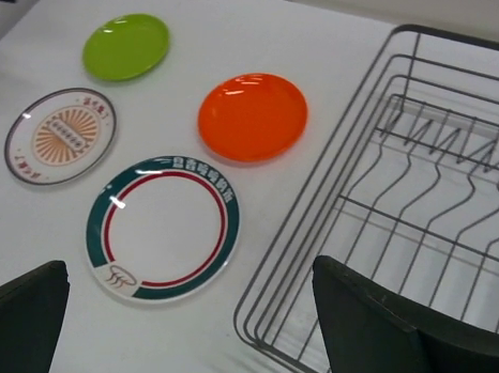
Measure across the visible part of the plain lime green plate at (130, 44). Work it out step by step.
True size ≈ 15.0 cm
Opposite edges: (86, 67), (166, 27)
Size in pixels = √((166 − 86)² + (67 − 27)²) = 89 px
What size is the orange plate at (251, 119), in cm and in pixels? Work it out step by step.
True size ≈ 14.9 cm
Opposite edges: (198, 117), (306, 117)
Size in pixels = 306 − 198 = 108 px
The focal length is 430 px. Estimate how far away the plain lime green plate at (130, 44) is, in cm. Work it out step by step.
Distance = focal length × true size / size in pixels = 430 × 15.0 / 89 = 72.5 cm
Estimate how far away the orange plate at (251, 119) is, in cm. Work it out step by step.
Distance = focal length × true size / size in pixels = 430 × 14.9 / 108 = 59.3 cm
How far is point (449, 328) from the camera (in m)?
0.081
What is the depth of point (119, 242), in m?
0.539
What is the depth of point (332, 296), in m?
0.125
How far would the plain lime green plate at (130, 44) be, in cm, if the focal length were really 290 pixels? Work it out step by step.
Distance = focal length × true size / size in pixels = 290 × 15.0 / 89 = 48.9 cm
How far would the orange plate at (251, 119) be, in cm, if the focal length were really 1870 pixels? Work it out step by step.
Distance = focal length × true size / size in pixels = 1870 × 14.9 / 108 = 258.0 cm
